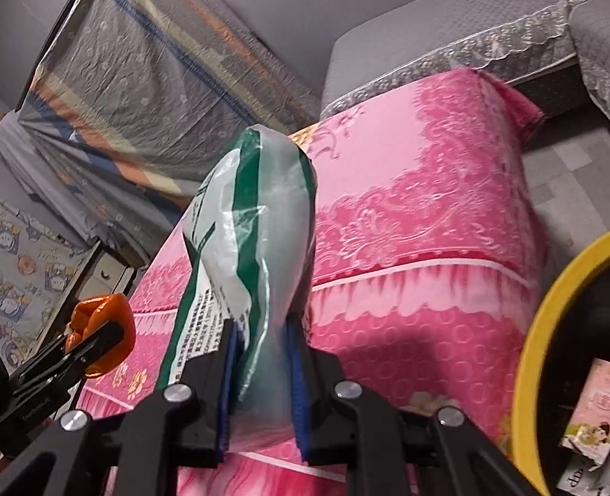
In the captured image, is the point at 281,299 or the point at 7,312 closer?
the point at 281,299

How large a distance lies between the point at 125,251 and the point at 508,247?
108.78 inches

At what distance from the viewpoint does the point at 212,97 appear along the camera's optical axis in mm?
1501

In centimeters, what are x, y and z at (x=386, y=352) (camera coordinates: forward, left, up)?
(25.5, -6.6, -8.2)

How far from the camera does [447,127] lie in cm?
39.0

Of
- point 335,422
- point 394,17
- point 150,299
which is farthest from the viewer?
point 394,17

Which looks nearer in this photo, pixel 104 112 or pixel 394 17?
pixel 394 17

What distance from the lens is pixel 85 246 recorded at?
8.059 ft

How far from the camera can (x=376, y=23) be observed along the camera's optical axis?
1458 mm

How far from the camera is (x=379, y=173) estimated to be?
416 mm

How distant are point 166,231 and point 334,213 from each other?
6.729ft

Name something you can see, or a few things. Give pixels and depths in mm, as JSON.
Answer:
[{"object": "bin", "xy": [534, 338], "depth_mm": 213}, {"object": "peel", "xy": [103, 313], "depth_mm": 224}, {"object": "covered cabinet", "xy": [149, 80], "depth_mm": 1434}]

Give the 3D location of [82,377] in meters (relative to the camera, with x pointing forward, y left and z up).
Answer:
(0.196, 0.160, -0.097)

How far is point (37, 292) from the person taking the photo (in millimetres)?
1964

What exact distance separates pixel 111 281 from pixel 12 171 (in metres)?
1.342

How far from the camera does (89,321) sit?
0.221 meters

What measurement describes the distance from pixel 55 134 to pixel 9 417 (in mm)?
2301

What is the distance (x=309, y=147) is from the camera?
1.994 ft
